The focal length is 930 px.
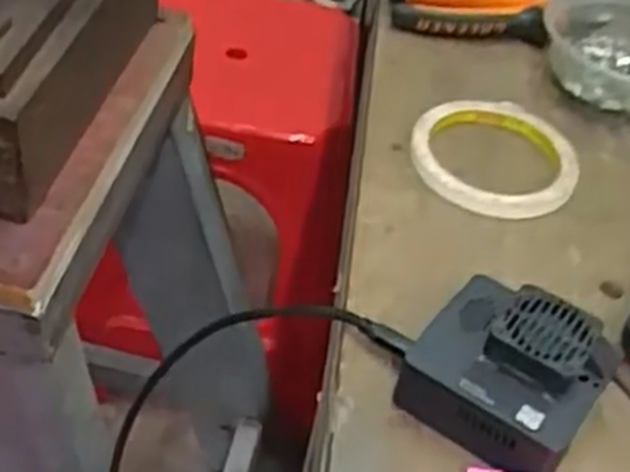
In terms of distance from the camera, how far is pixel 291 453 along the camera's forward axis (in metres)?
1.104

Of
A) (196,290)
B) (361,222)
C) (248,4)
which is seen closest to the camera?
(361,222)

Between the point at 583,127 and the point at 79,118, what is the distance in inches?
12.12

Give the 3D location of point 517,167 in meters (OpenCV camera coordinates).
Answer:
(0.118, -0.040, 0.554)

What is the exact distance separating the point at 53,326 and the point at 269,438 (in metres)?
0.600

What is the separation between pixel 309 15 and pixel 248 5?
0.076 metres

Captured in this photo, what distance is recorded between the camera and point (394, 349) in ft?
1.441

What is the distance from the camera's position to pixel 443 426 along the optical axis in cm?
41.4

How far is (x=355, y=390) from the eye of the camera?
0.430 m

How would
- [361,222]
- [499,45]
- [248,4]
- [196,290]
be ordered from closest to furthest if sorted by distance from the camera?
[361,222]
[499,45]
[196,290]
[248,4]

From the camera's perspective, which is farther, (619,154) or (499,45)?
(499,45)

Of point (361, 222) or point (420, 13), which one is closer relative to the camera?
point (361, 222)

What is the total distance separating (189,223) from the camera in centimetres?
79.2

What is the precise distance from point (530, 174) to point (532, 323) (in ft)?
0.507

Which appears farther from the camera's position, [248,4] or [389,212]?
[248,4]

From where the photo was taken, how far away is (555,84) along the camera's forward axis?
61.8 cm

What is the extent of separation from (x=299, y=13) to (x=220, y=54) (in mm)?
104

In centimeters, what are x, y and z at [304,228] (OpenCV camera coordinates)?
(-1.2, -0.8, 100.8)

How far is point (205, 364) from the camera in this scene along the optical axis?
1.013 meters

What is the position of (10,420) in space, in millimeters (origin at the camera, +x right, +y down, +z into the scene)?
(-192, 116, 577)

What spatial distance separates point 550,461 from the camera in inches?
15.59

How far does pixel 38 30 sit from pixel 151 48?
0.550 feet

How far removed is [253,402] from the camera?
1018mm
